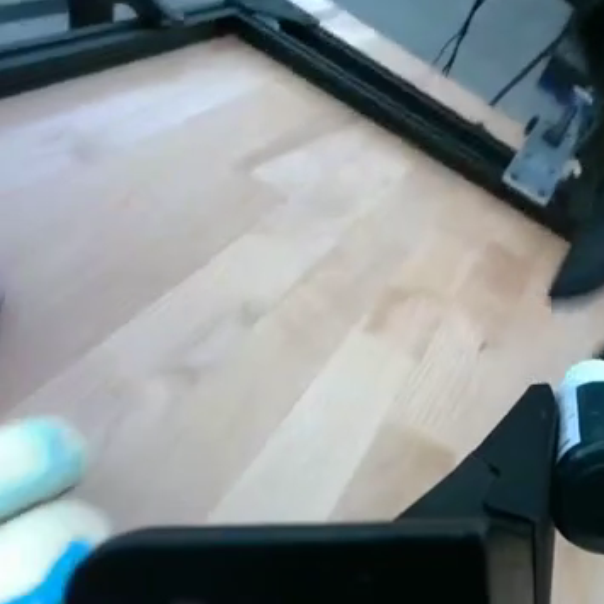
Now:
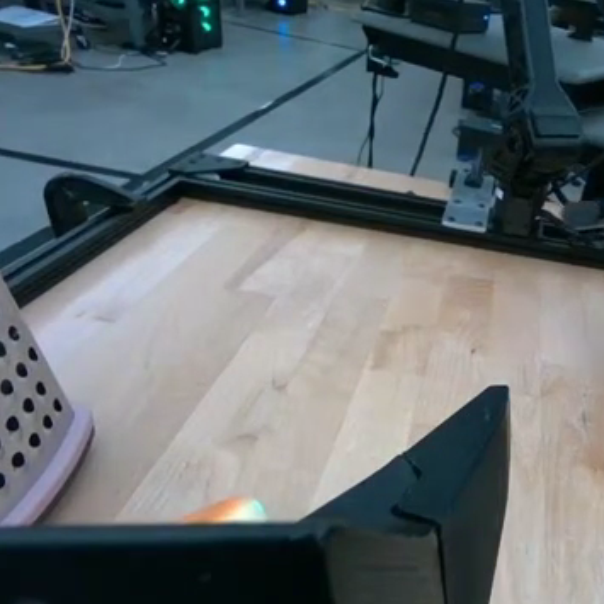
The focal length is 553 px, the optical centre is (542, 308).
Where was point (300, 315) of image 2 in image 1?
[307, 232]
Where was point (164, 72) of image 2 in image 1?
out of view
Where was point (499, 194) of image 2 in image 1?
[575, 169]
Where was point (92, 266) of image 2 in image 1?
[92, 81]
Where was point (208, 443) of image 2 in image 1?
[139, 364]
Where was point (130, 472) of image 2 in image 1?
[27, 372]
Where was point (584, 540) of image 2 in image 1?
out of view
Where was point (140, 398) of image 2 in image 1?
[80, 276]
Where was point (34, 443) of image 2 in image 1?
out of view
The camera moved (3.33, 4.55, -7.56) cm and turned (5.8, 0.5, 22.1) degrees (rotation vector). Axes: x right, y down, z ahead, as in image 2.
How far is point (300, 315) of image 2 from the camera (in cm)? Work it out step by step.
Same point in image 1: (307, 232)
Lens distortion: small
With the camera's turn undone = (307, 232) rotated by (-5.8, -0.5, -22.1) degrees = (301, 382)
Disparity in y = 382 - 315 = 67 px
Pixels from centre = 382 - 308 = 74 px
Depth = (focal length * move down - pixels from centre * move ahead) / disparity = (553 * 4.55 - 74 * (-7.56)) / 67 = (2516.15 - (-559.44)) / 67 = 3075.59 / 67 = 45.9 cm
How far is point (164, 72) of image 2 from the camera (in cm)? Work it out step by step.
Same point in image 1: out of view, so can't triangulate
Estimated depth ≈ 355.0 cm
